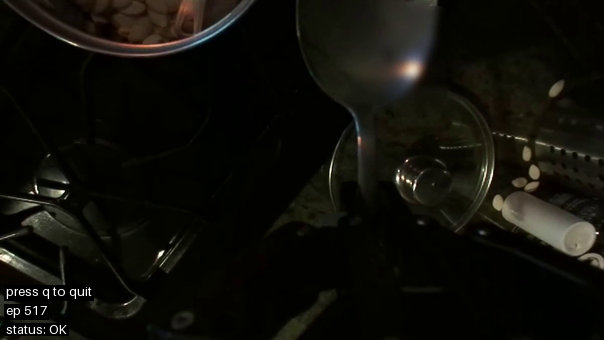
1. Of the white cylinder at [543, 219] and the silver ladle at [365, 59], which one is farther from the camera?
The white cylinder lies farther out.
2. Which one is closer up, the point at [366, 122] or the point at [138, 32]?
The point at [366, 122], by the look of it.
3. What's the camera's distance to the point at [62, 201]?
About 12.8 inches from the camera.
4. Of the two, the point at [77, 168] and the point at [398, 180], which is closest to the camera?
Closer: the point at [77, 168]
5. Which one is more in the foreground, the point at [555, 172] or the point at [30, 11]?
That would be the point at [30, 11].
